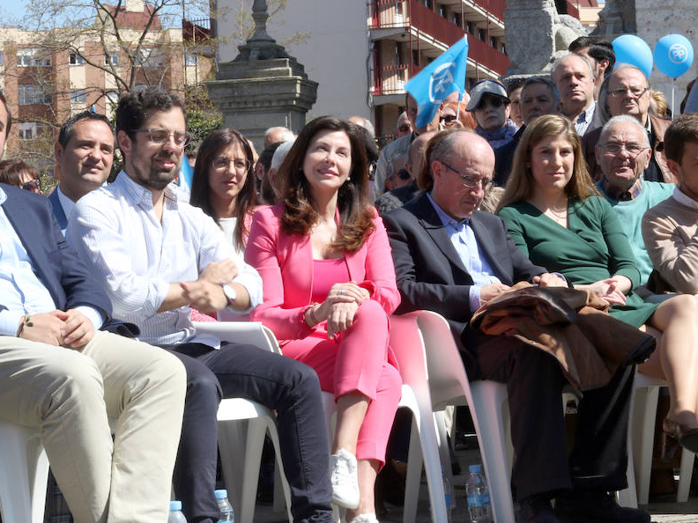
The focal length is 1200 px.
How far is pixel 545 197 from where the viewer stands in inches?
233

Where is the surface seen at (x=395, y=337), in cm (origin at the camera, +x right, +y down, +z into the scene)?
(20, 33, 518)

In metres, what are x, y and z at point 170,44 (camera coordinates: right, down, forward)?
(-4.42, -5.38, 29.81)

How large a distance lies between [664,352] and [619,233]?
101 centimetres

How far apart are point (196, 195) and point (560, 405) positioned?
7.89ft

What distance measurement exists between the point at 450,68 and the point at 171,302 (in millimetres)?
4258

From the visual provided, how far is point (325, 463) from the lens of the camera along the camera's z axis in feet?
14.5

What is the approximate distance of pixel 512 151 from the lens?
7.40 metres

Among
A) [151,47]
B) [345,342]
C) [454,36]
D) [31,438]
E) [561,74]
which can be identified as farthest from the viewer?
[454,36]

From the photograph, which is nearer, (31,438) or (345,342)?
(31,438)

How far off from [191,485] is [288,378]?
56 centimetres

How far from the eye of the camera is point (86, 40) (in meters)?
30.8

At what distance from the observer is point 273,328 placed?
198 inches

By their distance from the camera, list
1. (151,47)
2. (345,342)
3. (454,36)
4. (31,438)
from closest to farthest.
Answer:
(31,438)
(345,342)
(151,47)
(454,36)

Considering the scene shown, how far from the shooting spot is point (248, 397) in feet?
14.9

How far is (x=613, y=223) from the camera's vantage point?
591cm

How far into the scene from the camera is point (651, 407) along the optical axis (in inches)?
213

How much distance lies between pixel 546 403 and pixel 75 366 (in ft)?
6.10

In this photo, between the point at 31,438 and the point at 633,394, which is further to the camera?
the point at 633,394

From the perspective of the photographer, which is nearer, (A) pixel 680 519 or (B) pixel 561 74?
(A) pixel 680 519

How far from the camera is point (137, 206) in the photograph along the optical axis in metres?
4.84

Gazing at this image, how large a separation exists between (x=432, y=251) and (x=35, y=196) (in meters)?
1.78

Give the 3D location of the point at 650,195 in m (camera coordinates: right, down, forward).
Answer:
(1.62, -0.35, 6.43)
